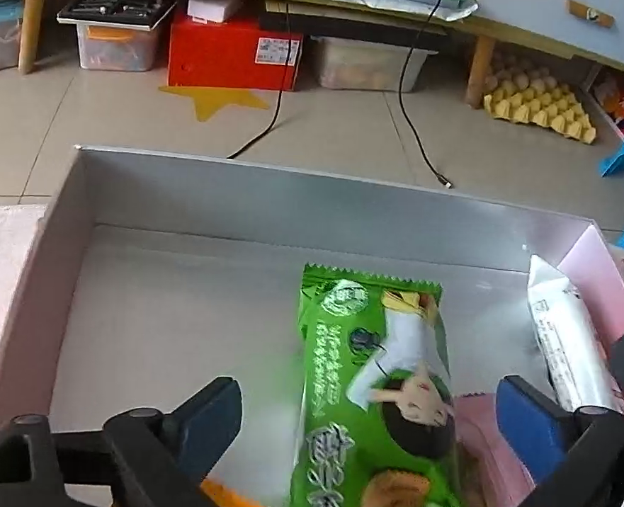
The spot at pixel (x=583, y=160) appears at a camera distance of 0.995 m.
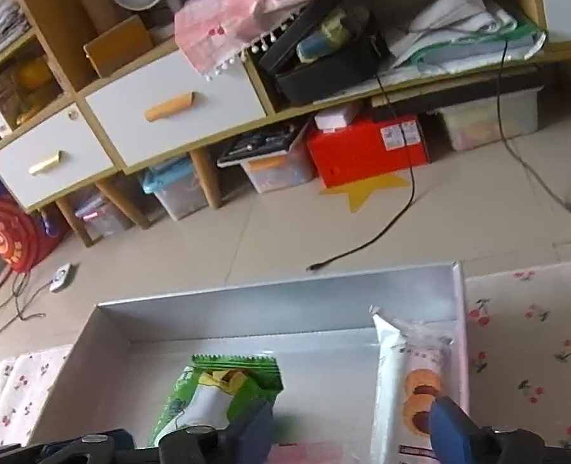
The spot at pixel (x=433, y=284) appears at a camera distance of 0.234 m.
